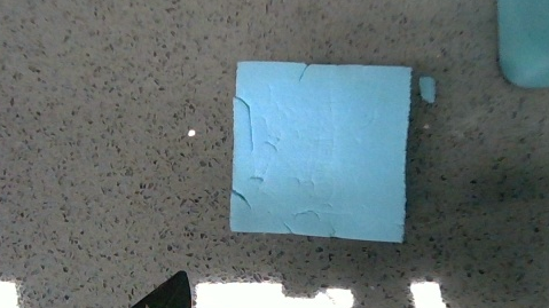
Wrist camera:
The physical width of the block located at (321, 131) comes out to 0.057 m.
